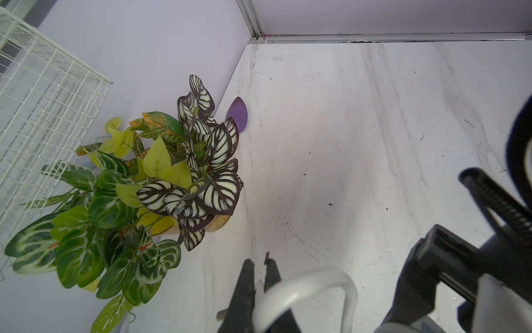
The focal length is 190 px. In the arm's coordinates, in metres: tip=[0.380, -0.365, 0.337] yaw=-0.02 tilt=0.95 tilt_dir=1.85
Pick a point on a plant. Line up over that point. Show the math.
Plant: pixel (167, 189)
Where the gripper would land: (261, 269)
Gap right in the image ≈ -0.153 m
Gap up in the image ≈ 0.075 m
Image right, in the arm's axes = (cos(yaw), sin(yaw)) = (cos(-0.02), sin(-0.02)) = (1.000, -0.020)
Image up, in the arm's axes = (-sin(yaw), cos(yaw)) = (0.020, 1.000)
Move = gap right × image right + gap up × image up = -0.153 × (1.000, -0.020) + 0.075 × (0.020, 1.000) = (-0.151, 0.078) m
New position = tip + move = (0.380, -0.365) + (-0.151, 0.078) = (0.229, -0.287) m
Distance to move = √((-0.151)² + 0.078²) = 0.170 m
Already lined up (within 0.02 m)? 0.170 ≥ 0.02, so no
